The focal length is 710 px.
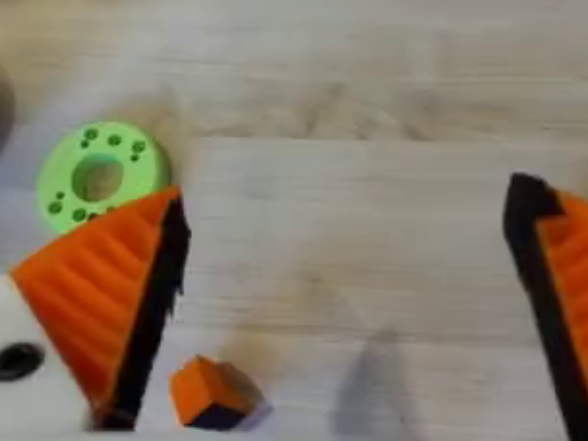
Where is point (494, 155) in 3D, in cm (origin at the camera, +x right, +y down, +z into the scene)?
(13.9, -4.5, 48.3)

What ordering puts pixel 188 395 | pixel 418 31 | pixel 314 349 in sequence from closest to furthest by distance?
pixel 188 395 → pixel 314 349 → pixel 418 31

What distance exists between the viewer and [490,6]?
1.722 ft

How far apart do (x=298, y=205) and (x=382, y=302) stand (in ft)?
0.293

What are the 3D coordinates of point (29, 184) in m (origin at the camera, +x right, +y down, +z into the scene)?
(-0.196, -0.027, 0.536)

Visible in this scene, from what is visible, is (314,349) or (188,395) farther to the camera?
(314,349)

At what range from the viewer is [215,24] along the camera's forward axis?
560mm

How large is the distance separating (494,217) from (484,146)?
0.053m

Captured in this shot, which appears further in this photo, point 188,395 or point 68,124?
point 68,124

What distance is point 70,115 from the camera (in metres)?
0.552

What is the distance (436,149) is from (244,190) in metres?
0.139

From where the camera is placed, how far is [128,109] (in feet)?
1.789

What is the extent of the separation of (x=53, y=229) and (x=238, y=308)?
0.152 metres

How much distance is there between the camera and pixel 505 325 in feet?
1.459

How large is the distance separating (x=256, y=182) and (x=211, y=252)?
0.058 metres

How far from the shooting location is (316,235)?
1.594 feet

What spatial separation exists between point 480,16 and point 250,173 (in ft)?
0.695

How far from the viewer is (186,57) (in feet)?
1.814

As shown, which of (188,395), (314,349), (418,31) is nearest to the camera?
(188,395)

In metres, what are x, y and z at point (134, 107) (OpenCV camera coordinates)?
(-0.122, -0.087, 0.545)

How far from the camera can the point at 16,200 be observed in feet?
1.750

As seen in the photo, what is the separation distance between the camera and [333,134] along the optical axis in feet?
1.671
